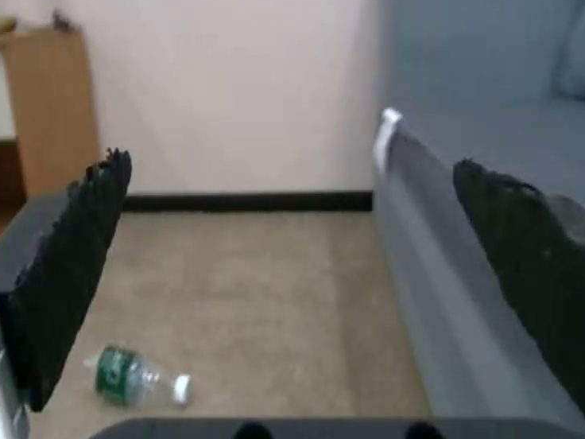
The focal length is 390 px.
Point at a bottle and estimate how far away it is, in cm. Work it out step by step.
Position in the image: (131, 382)
Endpoints: (95, 369), (188, 395)
Size in pixels = √((188 − 95)² + (395 − 369)²) = 97 px
True size ≈ 15.5 cm
Depth = focal length × true size ÷ size in pixels = 390 × 15.5 ÷ 97 = 62.3 cm
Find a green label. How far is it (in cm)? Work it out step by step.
Position in the image: (113, 367)
Endpoints: (96, 371), (127, 377)
Size in pixels = √((127 − 96)² + (377 − 371)²) = 32 px
True size ≈ 5.1 cm
Depth = focal length × true size ÷ size in pixels = 390 × 5.1 ÷ 32 = 62.2 cm
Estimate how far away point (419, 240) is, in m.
0.570
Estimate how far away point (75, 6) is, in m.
1.119
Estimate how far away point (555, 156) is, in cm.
47.7
